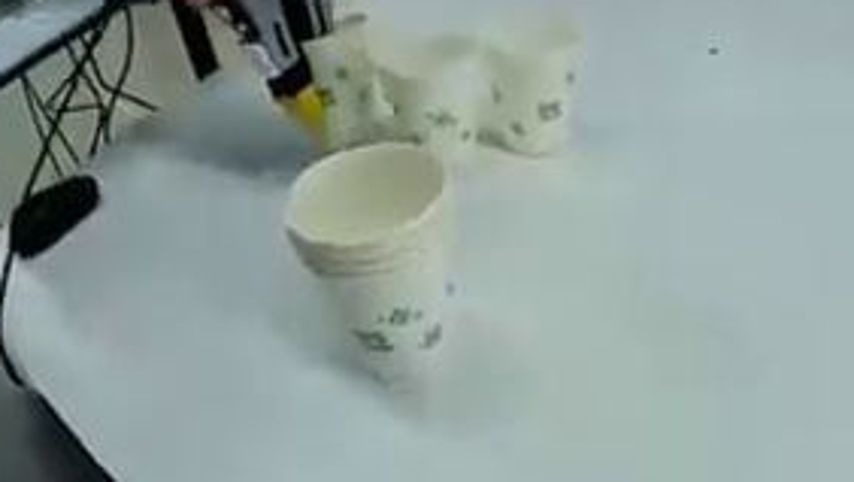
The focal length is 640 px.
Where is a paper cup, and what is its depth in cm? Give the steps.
Location: (434, 83)
Opposite edges: (392, 105), (479, 95)
Apparent span = √((479 − 392)² + (105 − 95)²) = 88 px
Real span ≈ 5.9 cm
Distance = focal length × real span ÷ apparent span = 640 × 5.9 ÷ 88 = 42.9 cm
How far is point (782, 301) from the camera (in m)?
0.336
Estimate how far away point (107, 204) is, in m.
0.488
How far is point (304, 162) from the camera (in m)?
0.488
